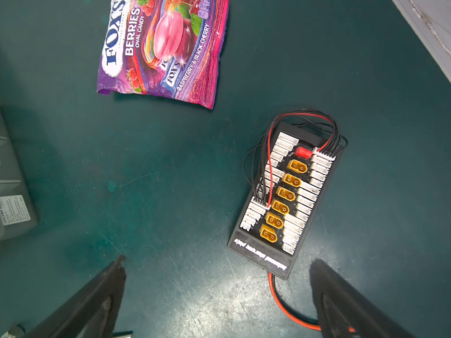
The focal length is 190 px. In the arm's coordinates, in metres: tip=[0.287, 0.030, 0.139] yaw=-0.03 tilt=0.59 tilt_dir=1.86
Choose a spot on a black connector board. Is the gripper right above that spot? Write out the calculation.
Black connector board: at (257, 238)
Spot straight below the gripper: (236, 224)
Error right in the picture ≈ 0.021 m
Error up in the picture ≈ -0.013 m
Picture right, in the arm's axes = (cos(yaw), sin(yaw)) = (cos(-0.03), sin(-0.03)) = (1.000, -0.030)
Picture up, in the arm's axes = (-sin(yaw), cos(yaw)) = (0.030, 1.000)
Move = error right × picture right + error up × picture up = 0.021 × (1.000, -0.030) + (-0.013) × (0.030, 1.000) = (0.021, -0.014) m
Goal = tip + move = (0.287, 0.030) + (0.021, -0.014) = (0.308, 0.016) m
Distance to move = √(0.021² + (-0.014)²) = 0.025 m
Lined up (within 0.02 m)? 0.025 ≥ 0.02, so no
